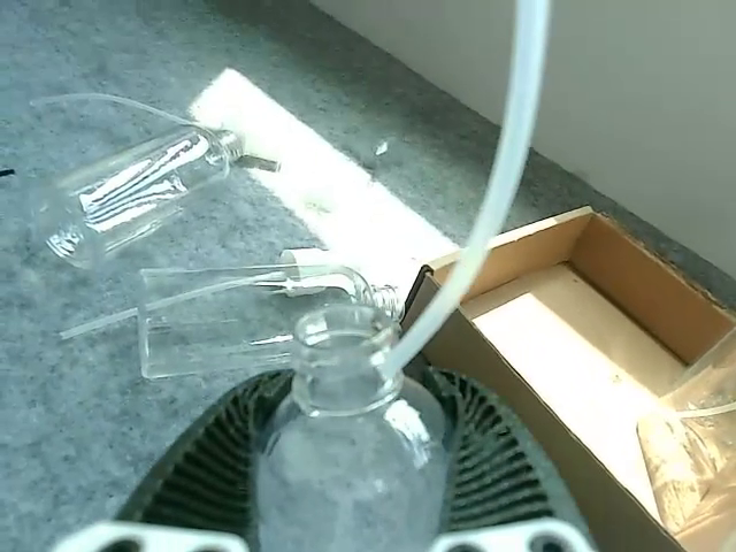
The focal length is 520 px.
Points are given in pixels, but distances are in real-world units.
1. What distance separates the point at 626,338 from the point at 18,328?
Approximately 30.2 cm.
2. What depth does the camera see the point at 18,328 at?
Approximately 20.4 cm.
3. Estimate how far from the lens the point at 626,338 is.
Approximately 30.2 cm.
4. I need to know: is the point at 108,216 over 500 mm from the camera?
No.
